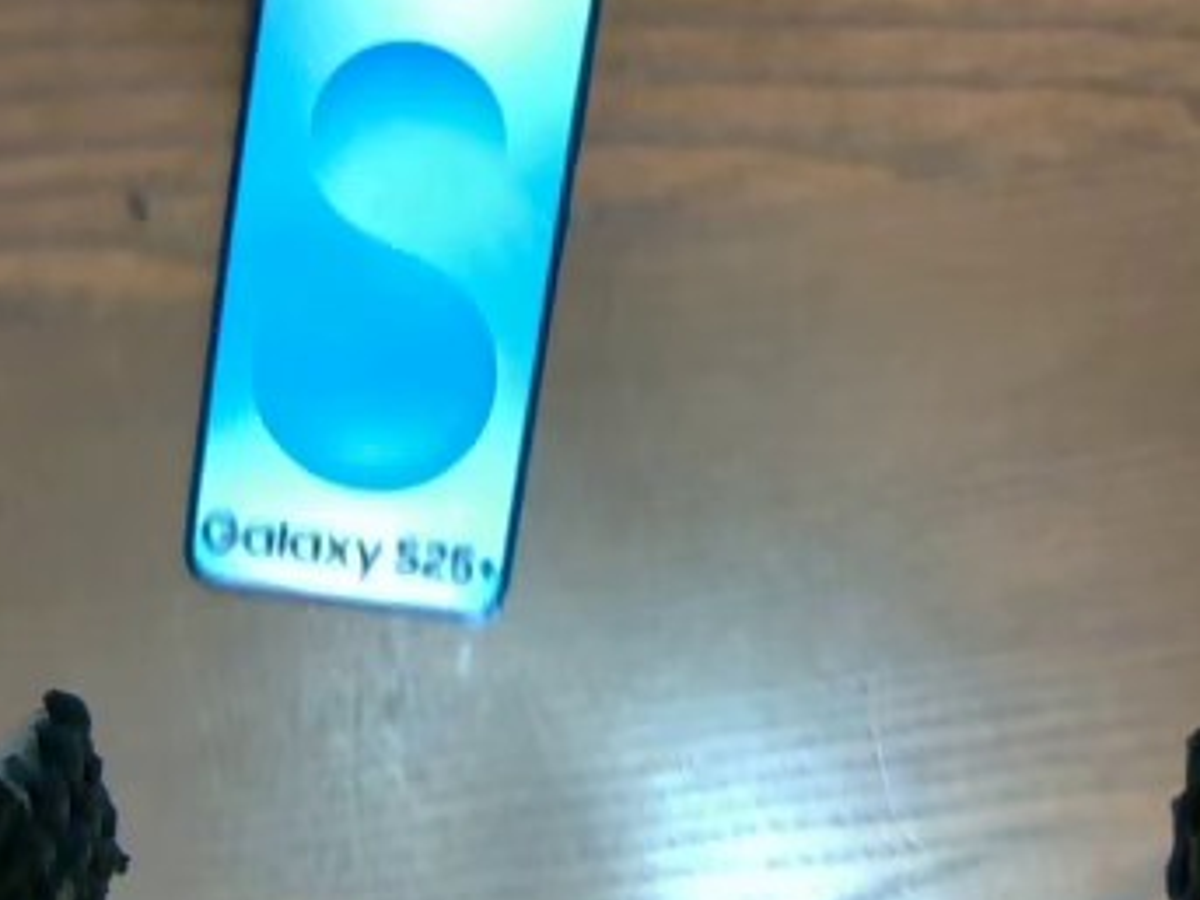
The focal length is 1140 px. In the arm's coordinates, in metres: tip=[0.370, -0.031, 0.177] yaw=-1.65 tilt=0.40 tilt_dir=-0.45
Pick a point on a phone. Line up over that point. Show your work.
Phone: pixel (414, 103)
Going straight down, the gripper lands at: (535, 479)
Error right in the image: about -0.027 m
Error up in the image: about 0.086 m
Image right, in the arm's axes = (cos(yaw), sin(yaw)) = (cos(-1.65), sin(-1.65)) = (-0.079, -0.997)
Image up, in the arm's axes = (-sin(yaw), cos(yaw)) = (0.997, -0.079)
Move = error right * image right + error up * image up = -0.027 * (-0.079, -0.997) + 0.086 * (0.997, -0.079) = (0.088, 0.020) m
New position = tip + move = (0.370, -0.031) + (0.088, 0.020) = (0.458, -0.011) m
Length of the move = sqrt(0.088^2 + 0.020^2) = 0.090 m
Lined up to begin with (within 0.02 m)? 0.090 >= 0.02, so no
